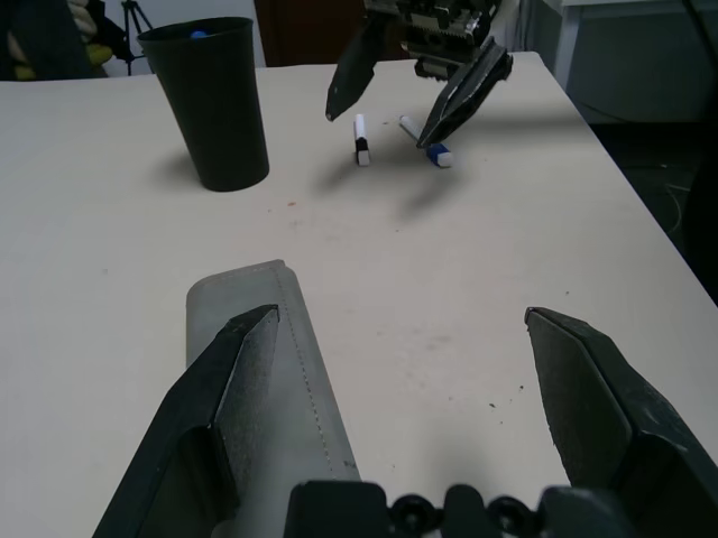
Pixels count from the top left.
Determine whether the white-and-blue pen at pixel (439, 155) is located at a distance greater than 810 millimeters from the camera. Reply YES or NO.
NO.
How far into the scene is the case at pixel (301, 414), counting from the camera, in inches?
6.3 inches.
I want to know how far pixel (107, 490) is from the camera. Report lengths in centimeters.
17.1 centimeters.
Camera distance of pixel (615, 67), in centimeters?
171.9 centimeters.
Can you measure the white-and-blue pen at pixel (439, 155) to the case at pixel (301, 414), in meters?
0.259 meters.
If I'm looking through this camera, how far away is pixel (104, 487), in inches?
6.8 inches.
